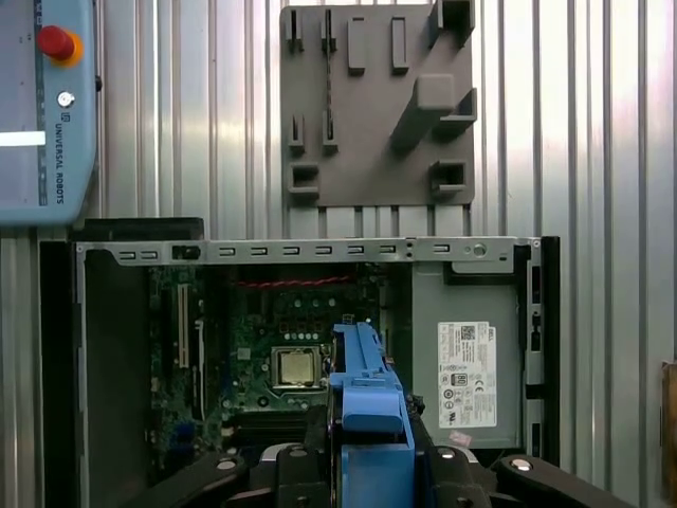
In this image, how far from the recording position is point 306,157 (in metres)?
0.45

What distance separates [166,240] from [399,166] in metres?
0.26

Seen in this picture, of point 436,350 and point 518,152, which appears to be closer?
point 436,350

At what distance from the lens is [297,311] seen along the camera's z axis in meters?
0.44

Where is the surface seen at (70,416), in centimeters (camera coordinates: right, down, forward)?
(-18.6, 10.9, 28.8)

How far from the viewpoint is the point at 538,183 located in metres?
0.46

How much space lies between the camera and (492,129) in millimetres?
460

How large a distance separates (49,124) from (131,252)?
0.23m

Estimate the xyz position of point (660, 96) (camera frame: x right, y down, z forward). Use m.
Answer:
(0.360, -0.182, 0.462)

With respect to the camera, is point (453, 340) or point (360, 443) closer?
point (360, 443)

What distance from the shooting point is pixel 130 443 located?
1.255 feet

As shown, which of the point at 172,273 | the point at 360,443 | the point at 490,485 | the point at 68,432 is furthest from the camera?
the point at 172,273

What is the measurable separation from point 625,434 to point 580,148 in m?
0.32

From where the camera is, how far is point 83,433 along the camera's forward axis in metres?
0.29

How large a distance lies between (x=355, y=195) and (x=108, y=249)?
0.25 m

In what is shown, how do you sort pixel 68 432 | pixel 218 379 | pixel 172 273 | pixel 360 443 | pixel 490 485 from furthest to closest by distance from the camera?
pixel 172 273 > pixel 218 379 > pixel 68 432 > pixel 360 443 > pixel 490 485

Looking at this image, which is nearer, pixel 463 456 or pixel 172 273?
pixel 463 456

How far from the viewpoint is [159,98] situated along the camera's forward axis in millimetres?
452

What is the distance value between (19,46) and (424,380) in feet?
1.64

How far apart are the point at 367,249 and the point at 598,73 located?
37.7cm

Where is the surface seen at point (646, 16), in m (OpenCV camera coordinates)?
(0.344, -0.271, 0.462)

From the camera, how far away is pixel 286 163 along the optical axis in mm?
451

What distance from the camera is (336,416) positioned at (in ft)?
0.45
